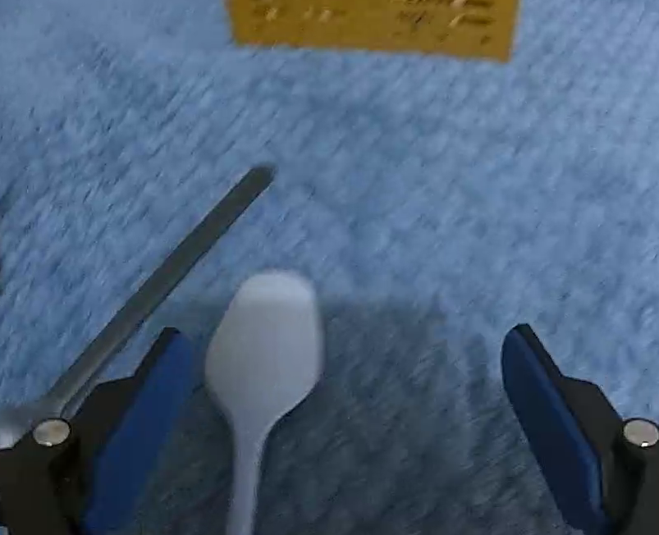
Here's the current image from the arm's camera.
distance from camera to the white spoon located at x=259, y=379? Write missing for anything that's not in the picture. 5.6 inches
Guess how far the grey metal utensil located at x=159, y=284 is from the lens. Write missing for anything that's not in the picture. 6.5 inches
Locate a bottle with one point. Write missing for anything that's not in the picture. missing
